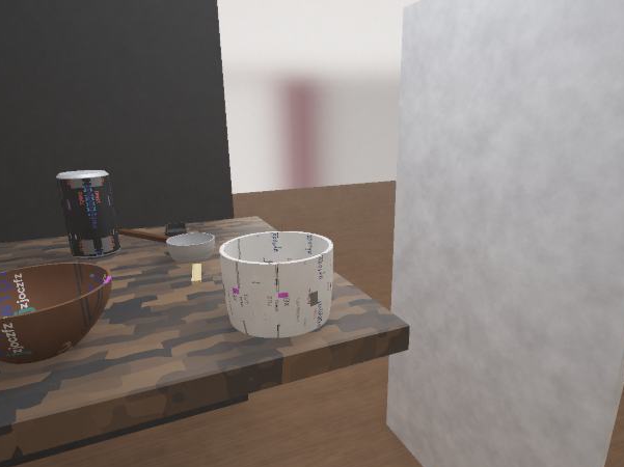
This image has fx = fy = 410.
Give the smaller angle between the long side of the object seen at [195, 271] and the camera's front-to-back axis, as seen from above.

About 14 deg.

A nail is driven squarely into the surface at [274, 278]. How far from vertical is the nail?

About 89 deg.

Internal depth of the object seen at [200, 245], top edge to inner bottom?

About 2.4 centimetres.

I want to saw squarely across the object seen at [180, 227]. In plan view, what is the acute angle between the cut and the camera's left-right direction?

About 16 deg.

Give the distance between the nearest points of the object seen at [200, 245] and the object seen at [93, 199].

About 8.8 centimetres.

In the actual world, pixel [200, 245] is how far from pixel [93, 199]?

About 16.5 centimetres.

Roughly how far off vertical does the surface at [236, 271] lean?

About 0 deg.

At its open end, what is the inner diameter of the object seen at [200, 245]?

About 6.4 centimetres.

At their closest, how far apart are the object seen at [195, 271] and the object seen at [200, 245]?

About 1.7 centimetres.

